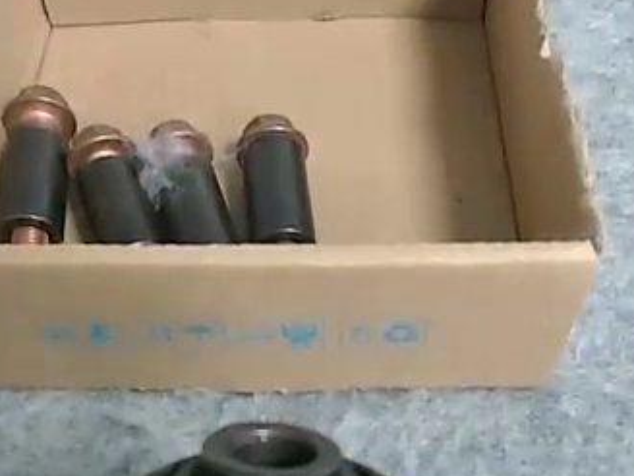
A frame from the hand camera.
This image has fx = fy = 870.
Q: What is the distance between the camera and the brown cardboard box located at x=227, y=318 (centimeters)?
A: 18.7cm.
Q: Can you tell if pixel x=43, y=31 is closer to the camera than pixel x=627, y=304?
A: No.
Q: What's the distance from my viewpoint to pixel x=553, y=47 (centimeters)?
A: 21.6cm.
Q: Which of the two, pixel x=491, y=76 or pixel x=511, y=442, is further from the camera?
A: Pixel x=491, y=76.
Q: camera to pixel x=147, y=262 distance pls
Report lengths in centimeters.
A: 17.3cm.
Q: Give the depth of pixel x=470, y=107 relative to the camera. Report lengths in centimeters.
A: 27.4cm.
